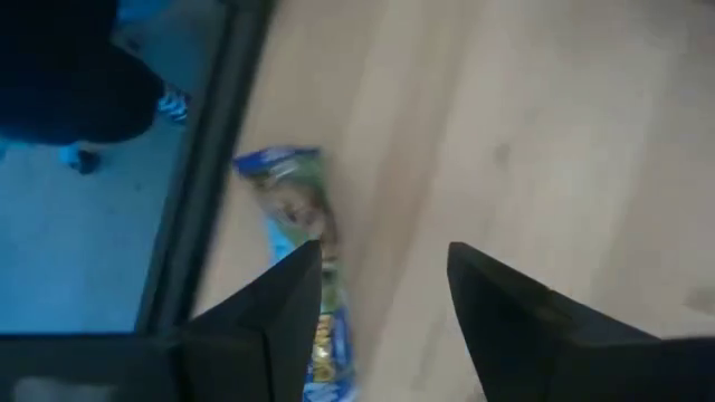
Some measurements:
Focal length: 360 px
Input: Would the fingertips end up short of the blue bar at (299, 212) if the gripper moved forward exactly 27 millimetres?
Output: yes
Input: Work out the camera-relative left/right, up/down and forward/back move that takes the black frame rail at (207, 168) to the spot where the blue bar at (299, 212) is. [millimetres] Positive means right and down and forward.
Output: (47, 21, -13)
